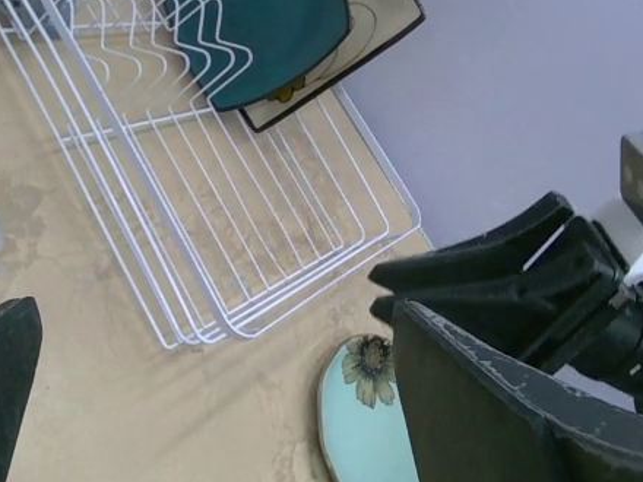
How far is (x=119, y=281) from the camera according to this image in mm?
512

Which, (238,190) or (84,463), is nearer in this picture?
(84,463)

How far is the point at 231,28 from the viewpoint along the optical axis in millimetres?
625

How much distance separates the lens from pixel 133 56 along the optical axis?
0.624 meters

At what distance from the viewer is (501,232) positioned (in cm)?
40.4

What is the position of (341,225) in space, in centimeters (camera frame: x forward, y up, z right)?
(76.0, 1.9, 2.1)

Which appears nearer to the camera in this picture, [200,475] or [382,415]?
[200,475]

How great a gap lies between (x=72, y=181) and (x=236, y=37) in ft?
0.749

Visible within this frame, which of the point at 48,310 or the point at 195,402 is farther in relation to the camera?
the point at 195,402

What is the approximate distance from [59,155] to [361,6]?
0.329m

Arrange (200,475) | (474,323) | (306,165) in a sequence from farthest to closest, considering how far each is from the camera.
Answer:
(306,165) → (200,475) → (474,323)

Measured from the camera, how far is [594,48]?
76.2cm

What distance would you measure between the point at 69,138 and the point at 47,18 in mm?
105

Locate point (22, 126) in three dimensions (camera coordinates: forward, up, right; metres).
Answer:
(0.501, 0.096, -0.252)

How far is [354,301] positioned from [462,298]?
35.4 cm

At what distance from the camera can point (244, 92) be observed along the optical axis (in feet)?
2.068

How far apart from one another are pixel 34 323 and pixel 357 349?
0.542m

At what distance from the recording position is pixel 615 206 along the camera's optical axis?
0.377 m

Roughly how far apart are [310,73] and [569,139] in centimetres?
35.8

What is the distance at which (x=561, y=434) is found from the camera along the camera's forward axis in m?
0.078

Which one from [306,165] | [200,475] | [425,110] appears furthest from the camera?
[425,110]

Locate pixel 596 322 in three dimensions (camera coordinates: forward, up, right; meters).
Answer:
(0.364, -0.043, 0.148)

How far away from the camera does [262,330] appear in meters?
0.596
